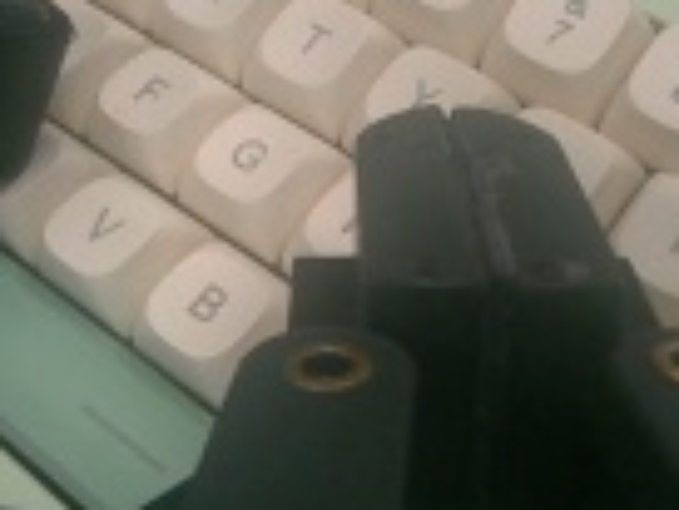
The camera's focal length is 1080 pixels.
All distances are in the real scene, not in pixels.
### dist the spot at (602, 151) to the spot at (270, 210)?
approximately 0.042 metres

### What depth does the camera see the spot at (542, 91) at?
approximately 0.139 metres

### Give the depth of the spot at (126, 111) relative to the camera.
approximately 0.147 metres

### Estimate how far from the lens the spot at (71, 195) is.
approximately 0.143 metres

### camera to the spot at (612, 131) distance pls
approximately 0.135 metres

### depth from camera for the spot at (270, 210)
approximately 0.137 metres

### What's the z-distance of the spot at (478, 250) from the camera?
approximately 0.085 metres

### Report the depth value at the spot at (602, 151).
approximately 0.130 metres

